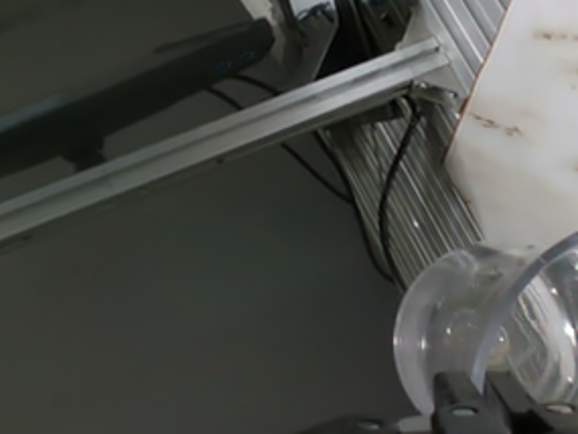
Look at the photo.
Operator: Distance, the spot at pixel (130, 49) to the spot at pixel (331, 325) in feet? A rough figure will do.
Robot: 2 feet
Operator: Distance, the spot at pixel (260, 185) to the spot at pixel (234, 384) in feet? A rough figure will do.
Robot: 1 foot
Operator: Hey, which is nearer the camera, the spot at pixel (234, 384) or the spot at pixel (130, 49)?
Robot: the spot at pixel (234, 384)
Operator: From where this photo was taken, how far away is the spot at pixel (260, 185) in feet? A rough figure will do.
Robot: 5 feet
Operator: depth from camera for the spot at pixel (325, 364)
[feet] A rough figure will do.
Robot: 5 feet
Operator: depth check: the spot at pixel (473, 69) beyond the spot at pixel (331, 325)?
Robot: no
